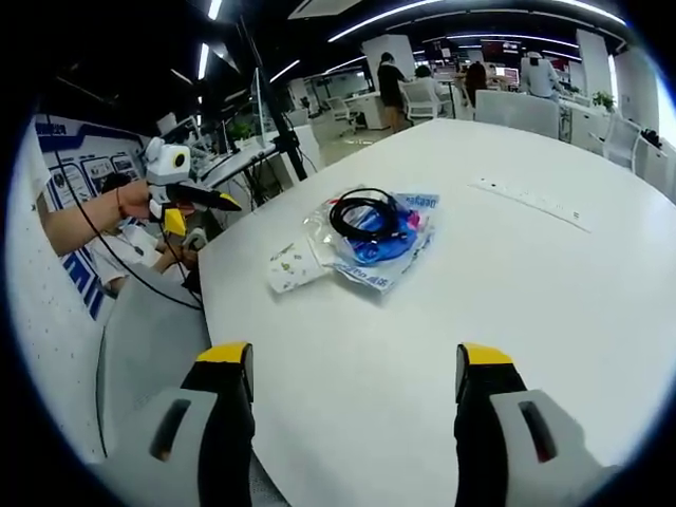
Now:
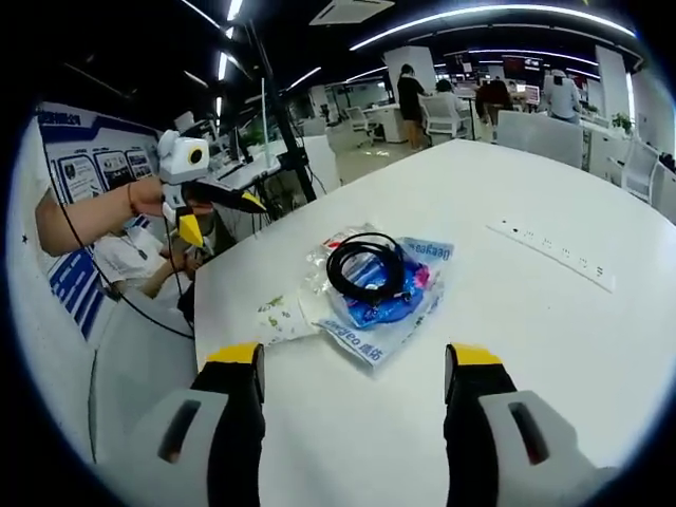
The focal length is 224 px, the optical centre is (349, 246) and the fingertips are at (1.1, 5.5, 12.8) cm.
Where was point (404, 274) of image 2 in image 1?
[398, 219]
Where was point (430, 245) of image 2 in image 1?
[417, 197]
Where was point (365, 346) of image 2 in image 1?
[372, 278]
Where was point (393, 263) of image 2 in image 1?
[388, 213]
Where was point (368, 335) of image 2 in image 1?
[372, 270]
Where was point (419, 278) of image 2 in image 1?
[411, 222]
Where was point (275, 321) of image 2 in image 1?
[287, 265]
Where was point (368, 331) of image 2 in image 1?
[371, 267]
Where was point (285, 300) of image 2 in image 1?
[296, 245]
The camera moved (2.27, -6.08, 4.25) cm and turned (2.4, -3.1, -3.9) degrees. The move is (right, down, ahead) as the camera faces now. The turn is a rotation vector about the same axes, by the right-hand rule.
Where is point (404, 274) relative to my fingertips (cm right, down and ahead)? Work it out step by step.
Match in image 1: (398, 219)
Lens distortion: small
Corrected for the turn = (398, 219) rotated by (-2.4, 3.1, 3.9) degrees = (412, 232)
Parallax in y = 232 - 274 = -42 px
Pixels from centre = 232 - 246 = -14 px
Depth = (focal length · move down - pixels from centre · move ahead) / parallax = (224 · (-6.08) - (-14) · 4.25) / (-42) = (-1361.92 - (-59.5)) / (-42) = -1302.42 / (-42) = 31.0 cm
Right of the camera ≈ 7.8 cm
Down from the camera ≈ 3.9 cm
Offset = (right, down, depth) - fingertips = (7.8, 3.9, 31.0) - (1.1, 5.5, 12.8) = (6.7, -1.6, 18.2) cm
Between the fingers? no
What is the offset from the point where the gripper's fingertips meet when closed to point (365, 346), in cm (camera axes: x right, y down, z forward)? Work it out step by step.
Match in image 1: (372, 278)
Lens distortion: too large to triangulate
Estimated depth ≈ 24.1 cm
Right of the camera ≈ 1.9 cm
Down from the camera ≈ 11.7 cm
Offset = (right, down, depth) - fingertips = (1.9, 11.7, 24.1) - (1.1, 5.5, 12.8) = (0.8, 6.2, 11.3) cm
Between the fingers? no
